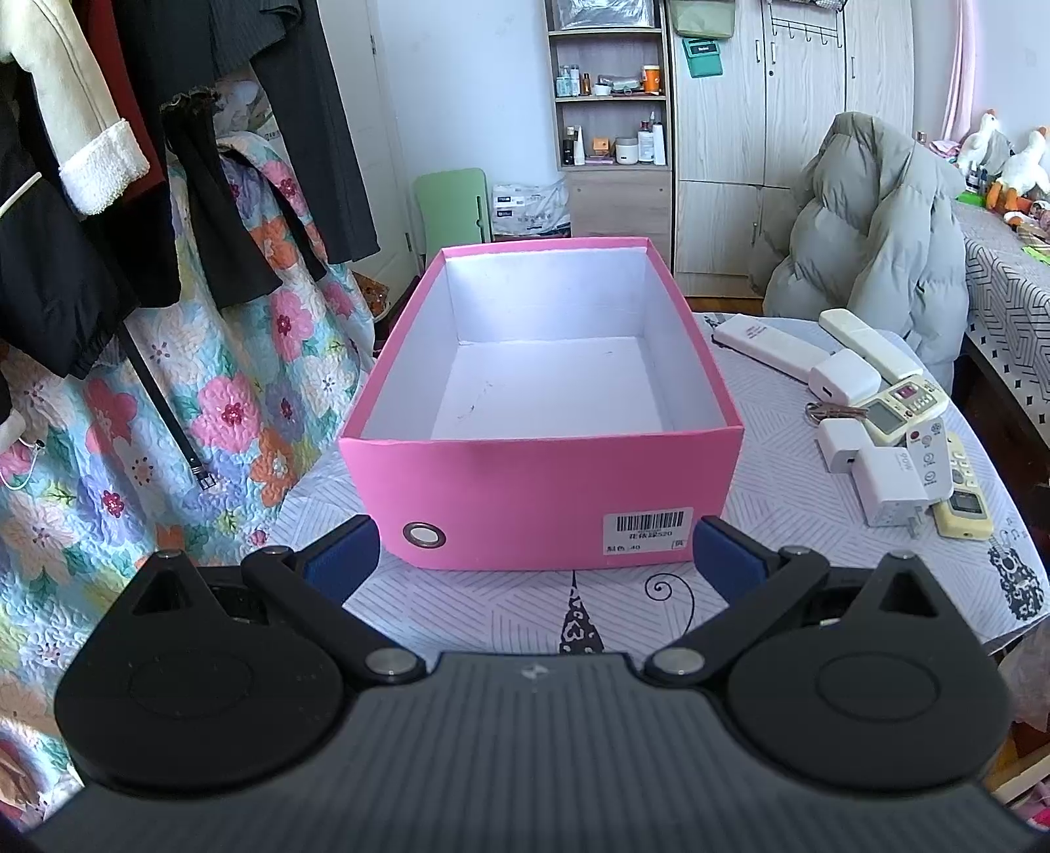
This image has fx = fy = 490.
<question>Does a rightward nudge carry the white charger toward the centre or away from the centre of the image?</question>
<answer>Away from the centre.</answer>
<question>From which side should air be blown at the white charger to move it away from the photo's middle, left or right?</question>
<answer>Left.</answer>
